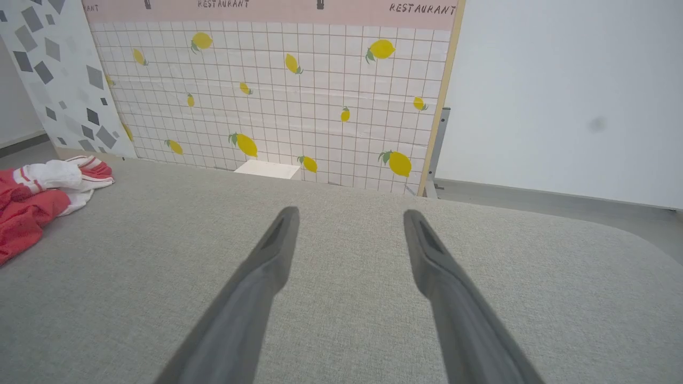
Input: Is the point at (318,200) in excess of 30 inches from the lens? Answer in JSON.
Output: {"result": false}
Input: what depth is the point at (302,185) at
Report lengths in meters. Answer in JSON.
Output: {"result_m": 0.468}
